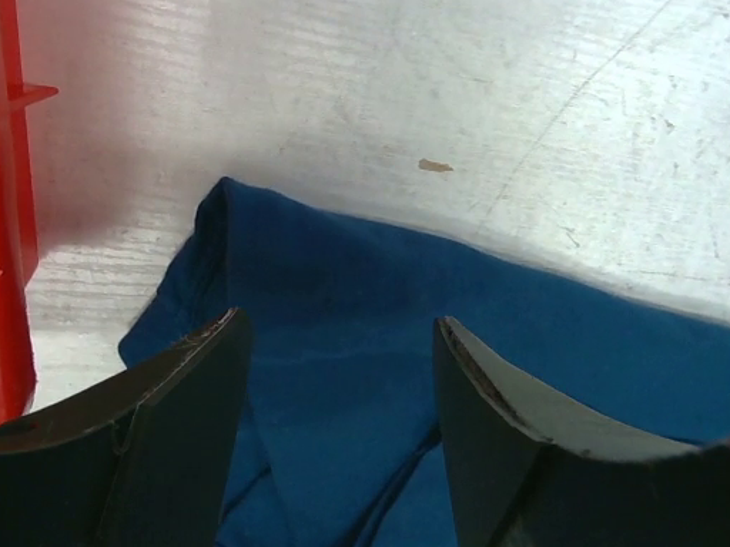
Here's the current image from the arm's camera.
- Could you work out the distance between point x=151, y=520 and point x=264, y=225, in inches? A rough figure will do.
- 4 in
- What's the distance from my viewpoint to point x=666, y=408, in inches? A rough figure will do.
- 10 in
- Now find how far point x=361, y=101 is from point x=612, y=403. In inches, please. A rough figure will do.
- 6 in
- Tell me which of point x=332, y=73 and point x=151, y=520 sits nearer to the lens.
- point x=151, y=520
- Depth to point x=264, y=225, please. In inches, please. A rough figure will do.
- 7 in
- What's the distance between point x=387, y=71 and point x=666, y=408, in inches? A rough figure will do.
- 7 in
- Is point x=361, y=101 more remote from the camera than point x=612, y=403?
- no
